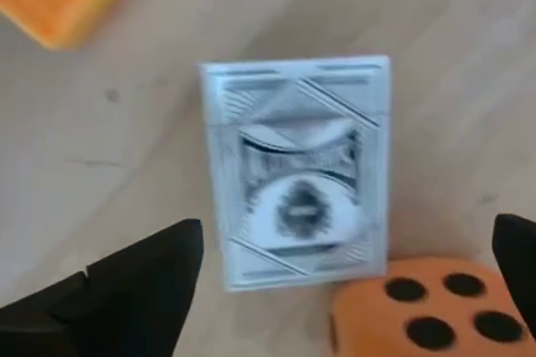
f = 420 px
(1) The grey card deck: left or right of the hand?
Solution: left
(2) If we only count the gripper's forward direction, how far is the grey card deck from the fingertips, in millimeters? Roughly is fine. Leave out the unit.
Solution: 44
